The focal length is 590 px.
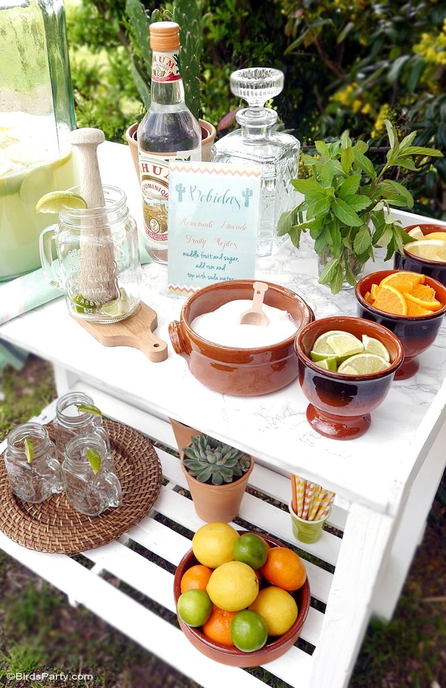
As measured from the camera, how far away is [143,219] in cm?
103

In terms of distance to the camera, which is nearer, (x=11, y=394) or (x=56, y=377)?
(x=56, y=377)

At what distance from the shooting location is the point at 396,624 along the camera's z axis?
1351 mm

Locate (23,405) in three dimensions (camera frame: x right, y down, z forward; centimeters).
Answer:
(-66, 20, 195)

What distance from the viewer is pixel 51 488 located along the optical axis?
1.18 meters

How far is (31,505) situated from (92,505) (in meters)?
0.13

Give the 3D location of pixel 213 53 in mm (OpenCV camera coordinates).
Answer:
(-30, -885, 1800)

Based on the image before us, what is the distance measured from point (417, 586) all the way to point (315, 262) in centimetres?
89

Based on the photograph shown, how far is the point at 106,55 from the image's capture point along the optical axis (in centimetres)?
222

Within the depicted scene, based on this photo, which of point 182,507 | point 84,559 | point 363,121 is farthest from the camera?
point 363,121

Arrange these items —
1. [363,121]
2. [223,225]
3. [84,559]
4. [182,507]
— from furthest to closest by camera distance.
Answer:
[363,121]
[84,559]
[182,507]
[223,225]

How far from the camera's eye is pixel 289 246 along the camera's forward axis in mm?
1087

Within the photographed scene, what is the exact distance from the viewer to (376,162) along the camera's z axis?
141 centimetres

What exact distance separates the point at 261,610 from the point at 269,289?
1.74ft

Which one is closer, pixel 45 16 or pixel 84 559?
pixel 45 16

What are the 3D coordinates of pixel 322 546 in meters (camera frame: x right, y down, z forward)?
(0.19, 0.40, 1.16)

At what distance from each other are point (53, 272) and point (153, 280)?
17cm

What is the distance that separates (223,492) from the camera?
1097 millimetres

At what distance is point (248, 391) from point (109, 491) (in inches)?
20.5

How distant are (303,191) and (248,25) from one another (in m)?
1.17

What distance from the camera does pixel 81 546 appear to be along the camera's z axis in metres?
1.09

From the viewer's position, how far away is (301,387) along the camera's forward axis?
697mm

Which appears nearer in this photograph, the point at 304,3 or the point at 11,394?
the point at 304,3
